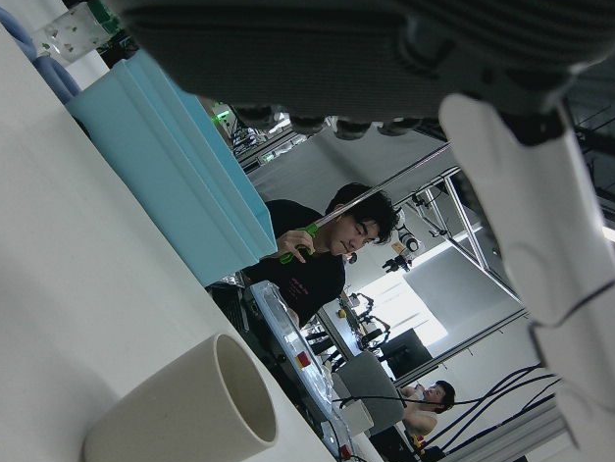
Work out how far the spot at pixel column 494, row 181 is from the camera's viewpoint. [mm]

78 mm

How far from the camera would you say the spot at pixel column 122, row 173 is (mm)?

591 mm

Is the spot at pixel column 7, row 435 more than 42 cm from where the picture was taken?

No

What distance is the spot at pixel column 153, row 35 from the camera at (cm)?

7.5 cm

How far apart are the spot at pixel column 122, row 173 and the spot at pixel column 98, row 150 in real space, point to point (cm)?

3.9 cm

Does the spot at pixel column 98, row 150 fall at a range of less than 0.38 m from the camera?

No

